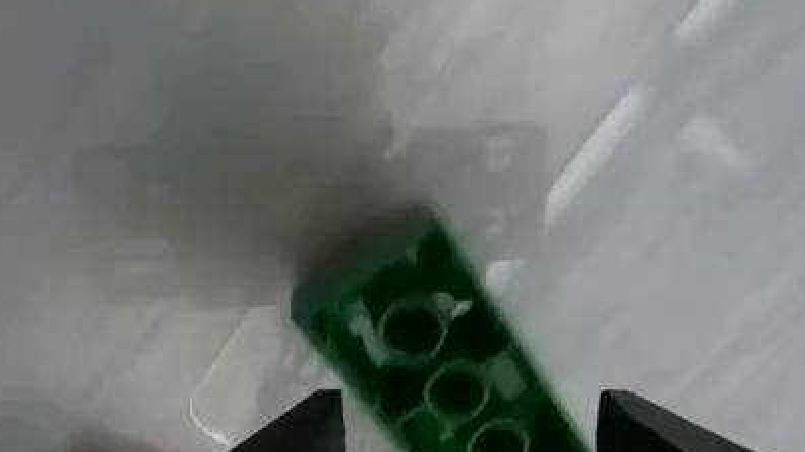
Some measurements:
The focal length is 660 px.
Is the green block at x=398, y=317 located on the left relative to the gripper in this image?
Yes

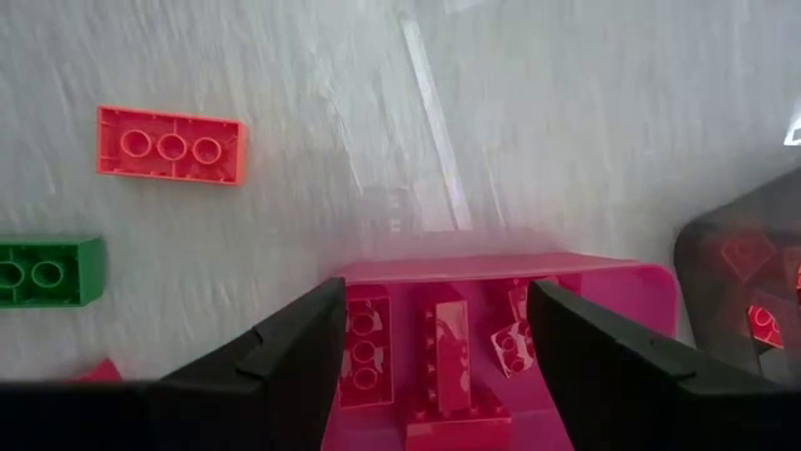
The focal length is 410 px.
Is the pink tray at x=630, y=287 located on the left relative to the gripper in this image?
No

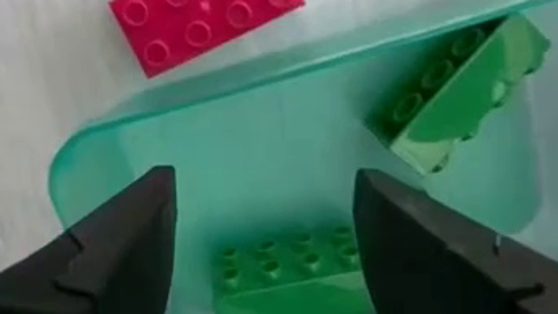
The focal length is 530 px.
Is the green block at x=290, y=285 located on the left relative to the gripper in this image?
No

